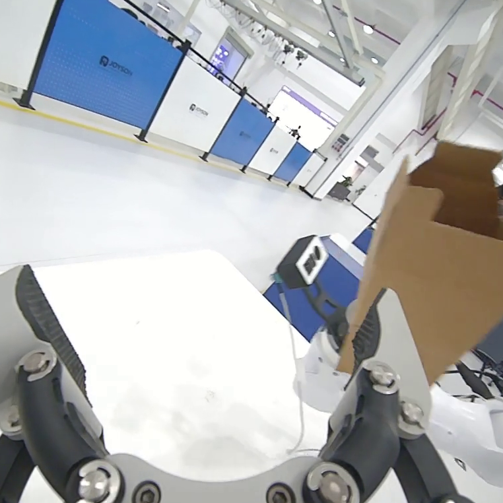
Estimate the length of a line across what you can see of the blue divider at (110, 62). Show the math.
Actual size ≈ 90.1 cm
Edges: (93, 111), (127, 14)
Apparent size = √((127 − 93)² + (111 − 14)²) = 103 px
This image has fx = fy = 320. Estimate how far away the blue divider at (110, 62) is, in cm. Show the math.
Distance = focal length × actual size ÷ apparent size = 320 × 90.1 ÷ 103 = 279.9 cm
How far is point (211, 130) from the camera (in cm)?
456.9
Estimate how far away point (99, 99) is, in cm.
307.6
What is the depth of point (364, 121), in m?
5.259
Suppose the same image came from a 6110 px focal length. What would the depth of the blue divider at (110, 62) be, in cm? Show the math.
Distance = focal length × actual size ÷ apparent size = 6110 × 90.1 ÷ 103 = 5344.8 cm
